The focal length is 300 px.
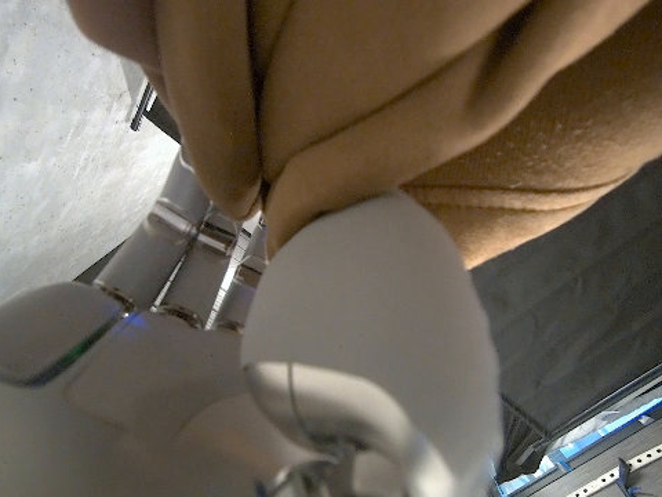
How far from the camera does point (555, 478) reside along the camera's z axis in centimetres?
231.4

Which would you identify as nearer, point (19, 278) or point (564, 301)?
point (19, 278)

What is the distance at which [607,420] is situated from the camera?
2.318m

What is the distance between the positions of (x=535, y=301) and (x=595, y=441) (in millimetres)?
2053

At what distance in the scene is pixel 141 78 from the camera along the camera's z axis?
0.714 meters

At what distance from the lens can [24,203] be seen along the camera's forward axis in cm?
54.8

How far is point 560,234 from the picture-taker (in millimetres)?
908

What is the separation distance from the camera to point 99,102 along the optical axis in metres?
0.607

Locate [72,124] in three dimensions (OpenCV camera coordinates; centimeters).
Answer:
(-53.4, -23.7, 56.1)

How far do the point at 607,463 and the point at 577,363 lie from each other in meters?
1.690

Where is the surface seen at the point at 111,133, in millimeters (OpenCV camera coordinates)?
(-577, -280, 726)

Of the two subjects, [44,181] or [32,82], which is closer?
[32,82]

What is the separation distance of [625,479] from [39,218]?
3072mm

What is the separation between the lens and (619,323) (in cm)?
105.3

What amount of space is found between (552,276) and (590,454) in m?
2.068

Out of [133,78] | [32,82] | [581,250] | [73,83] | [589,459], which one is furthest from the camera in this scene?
[589,459]

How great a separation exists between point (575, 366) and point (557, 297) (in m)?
0.276

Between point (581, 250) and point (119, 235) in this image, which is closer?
point (581, 250)

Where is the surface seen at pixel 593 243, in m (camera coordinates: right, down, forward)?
(0.680, -0.010, 0.931)

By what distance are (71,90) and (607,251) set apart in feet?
4.314

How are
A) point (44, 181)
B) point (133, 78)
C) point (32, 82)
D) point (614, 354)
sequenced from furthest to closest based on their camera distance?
1. point (614, 354)
2. point (133, 78)
3. point (44, 181)
4. point (32, 82)

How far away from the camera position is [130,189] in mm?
1101

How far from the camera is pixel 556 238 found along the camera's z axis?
2.993ft
